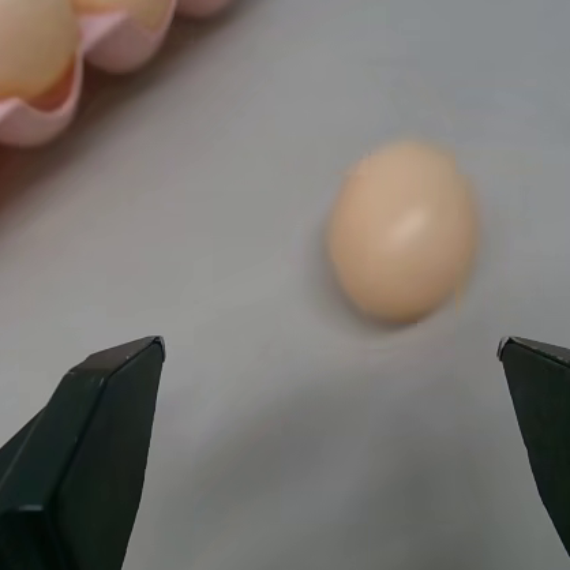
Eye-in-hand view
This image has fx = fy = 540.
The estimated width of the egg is 45 mm.
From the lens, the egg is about 135 mm away.
